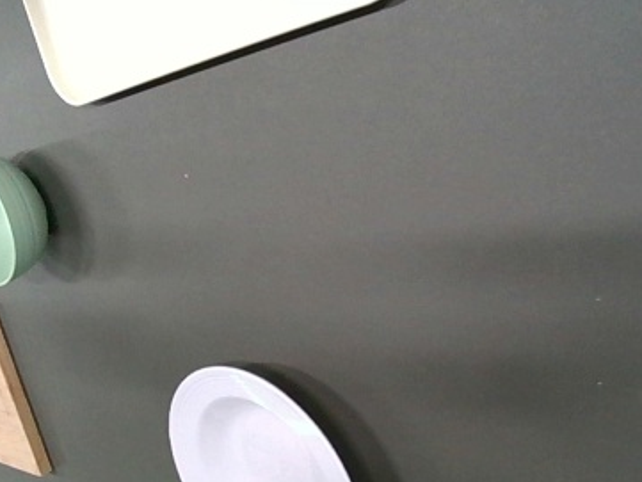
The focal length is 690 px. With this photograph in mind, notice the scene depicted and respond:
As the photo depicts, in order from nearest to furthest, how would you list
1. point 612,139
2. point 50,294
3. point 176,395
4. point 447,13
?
point 612,139, point 447,13, point 176,395, point 50,294

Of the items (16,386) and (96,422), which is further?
(16,386)

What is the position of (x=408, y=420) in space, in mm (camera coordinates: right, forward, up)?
(64, 491, -131)

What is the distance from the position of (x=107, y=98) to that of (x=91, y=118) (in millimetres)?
32

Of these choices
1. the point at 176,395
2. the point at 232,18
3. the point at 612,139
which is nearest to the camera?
the point at 612,139

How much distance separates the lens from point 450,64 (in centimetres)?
39.7

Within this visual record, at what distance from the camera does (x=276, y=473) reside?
0.59 metres

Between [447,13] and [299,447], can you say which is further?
[299,447]

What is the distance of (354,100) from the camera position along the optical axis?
44.6 cm

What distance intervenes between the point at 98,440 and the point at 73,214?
0.916 feet

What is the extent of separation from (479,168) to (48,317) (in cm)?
56.3

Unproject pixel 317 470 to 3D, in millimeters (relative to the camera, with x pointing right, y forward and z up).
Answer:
(-3, 556, -189)

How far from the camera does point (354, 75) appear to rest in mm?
441

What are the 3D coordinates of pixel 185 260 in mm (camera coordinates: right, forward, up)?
(-114, 602, -18)

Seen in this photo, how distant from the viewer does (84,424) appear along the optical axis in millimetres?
814

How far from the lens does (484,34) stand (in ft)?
1.24

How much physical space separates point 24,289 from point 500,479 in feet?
1.92

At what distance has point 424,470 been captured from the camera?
0.49 metres

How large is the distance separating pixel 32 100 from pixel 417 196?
421 mm

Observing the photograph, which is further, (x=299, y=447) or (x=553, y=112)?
(x=299, y=447)

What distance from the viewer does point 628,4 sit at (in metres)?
0.33

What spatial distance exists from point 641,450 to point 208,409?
0.36 m

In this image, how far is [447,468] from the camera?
0.48 m
